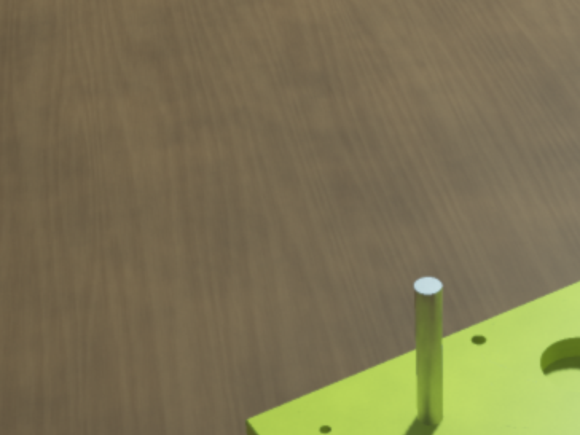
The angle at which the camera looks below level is 33°.
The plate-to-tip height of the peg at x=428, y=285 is 5 centimetres.
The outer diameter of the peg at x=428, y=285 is 1 centimetre.
